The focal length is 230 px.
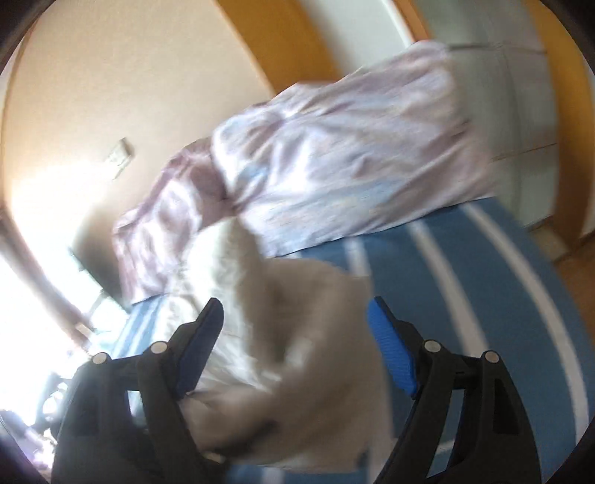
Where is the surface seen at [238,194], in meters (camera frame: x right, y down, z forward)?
(-0.133, -0.112, 0.507)

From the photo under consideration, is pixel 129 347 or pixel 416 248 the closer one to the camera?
pixel 416 248

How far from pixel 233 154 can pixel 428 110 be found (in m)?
0.39

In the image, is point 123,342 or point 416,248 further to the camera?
point 123,342

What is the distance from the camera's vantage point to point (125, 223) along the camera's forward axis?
0.64 meters

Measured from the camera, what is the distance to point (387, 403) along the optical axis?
195 millimetres

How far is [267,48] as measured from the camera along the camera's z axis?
14.60 inches

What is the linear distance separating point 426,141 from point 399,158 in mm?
60

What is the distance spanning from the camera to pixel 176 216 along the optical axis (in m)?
0.54

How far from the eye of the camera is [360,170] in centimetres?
36.2

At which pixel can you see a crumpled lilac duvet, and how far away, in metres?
(353, 156), 0.359 metres

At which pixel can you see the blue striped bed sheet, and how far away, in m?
(483, 298), 0.225 m

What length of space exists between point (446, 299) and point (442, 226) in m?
0.16

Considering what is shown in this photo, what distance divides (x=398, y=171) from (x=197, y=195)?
436 mm

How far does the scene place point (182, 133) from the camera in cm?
53.8

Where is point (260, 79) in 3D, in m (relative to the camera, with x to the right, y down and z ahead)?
(-0.084, -0.381, 0.432)

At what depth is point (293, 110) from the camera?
370 millimetres

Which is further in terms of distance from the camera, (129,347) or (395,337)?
(129,347)

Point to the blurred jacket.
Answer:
[298,335]

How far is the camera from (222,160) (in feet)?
1.54
